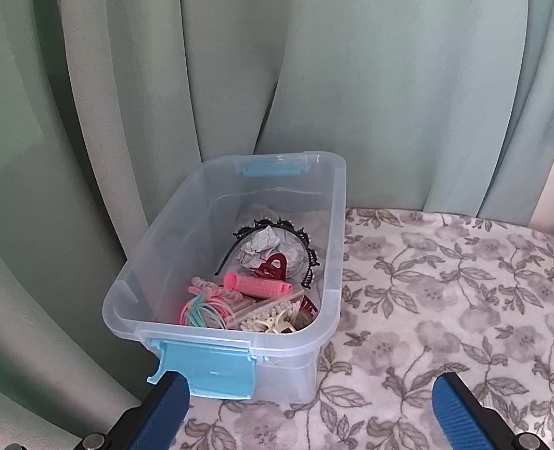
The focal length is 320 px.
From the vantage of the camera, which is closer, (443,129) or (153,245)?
(153,245)

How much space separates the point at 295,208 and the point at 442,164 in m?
0.250

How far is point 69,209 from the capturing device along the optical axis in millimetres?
325

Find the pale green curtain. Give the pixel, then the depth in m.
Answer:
(310, 60), 0.382 m

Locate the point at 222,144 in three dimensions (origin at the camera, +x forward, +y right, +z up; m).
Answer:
(0.468, -0.083, 0.123)

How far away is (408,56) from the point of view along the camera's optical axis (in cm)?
37.2

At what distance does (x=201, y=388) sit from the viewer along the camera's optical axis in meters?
0.209

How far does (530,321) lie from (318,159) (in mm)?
386

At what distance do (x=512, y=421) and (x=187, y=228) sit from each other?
1.527 feet

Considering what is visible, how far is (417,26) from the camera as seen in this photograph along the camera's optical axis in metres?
0.342

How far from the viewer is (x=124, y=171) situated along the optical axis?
308mm

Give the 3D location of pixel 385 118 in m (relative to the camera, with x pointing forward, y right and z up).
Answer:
(0.438, 0.155, 0.164)

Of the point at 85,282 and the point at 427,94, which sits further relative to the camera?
the point at 427,94

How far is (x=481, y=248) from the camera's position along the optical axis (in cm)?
46.5

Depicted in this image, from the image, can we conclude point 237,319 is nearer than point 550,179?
Yes

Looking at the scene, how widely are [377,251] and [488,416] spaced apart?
44.3cm

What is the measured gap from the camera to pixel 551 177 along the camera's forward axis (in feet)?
1.436

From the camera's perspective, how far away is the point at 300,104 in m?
0.437

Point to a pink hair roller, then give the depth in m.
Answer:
(256,286), 0.390 m

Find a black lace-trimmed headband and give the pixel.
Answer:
(292, 228)
